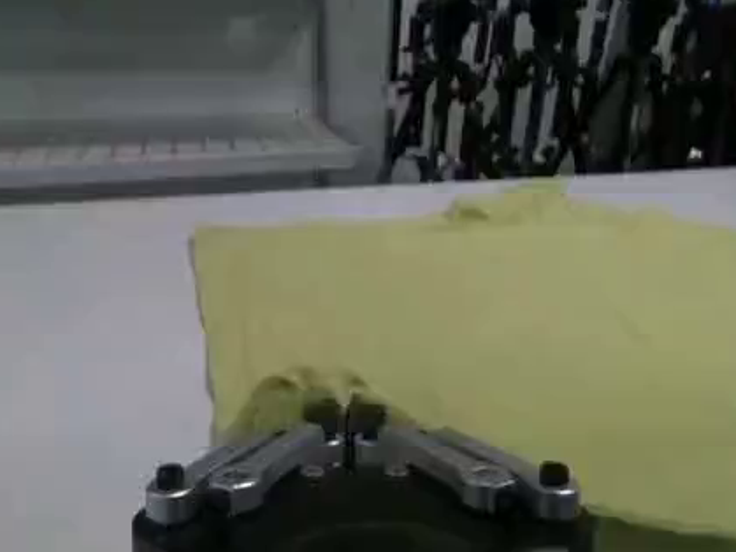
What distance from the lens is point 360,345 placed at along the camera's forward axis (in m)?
0.379

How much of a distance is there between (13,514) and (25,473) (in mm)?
25

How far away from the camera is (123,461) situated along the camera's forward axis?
27.1 centimetres

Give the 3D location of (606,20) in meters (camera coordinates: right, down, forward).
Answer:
(0.626, -0.677, 1.589)

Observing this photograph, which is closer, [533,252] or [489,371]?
[489,371]

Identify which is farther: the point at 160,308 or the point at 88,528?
the point at 160,308

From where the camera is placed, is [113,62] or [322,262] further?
[113,62]

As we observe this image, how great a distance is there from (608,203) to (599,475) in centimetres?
47.1

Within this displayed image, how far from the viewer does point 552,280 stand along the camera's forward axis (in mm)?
487

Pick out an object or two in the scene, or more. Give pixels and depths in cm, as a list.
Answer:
- T-shirt (536,336): 40.2 cm

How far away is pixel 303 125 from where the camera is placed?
131.3 centimetres

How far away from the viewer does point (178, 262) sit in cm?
48.6

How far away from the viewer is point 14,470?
25.9 centimetres

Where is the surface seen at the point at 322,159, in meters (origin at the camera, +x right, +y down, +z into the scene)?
(-0.090, -0.225, 1.114)

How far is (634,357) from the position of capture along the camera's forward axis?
38.4cm

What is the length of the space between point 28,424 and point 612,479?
292 millimetres

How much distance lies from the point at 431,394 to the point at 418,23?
1.213 meters

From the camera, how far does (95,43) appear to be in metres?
1.232
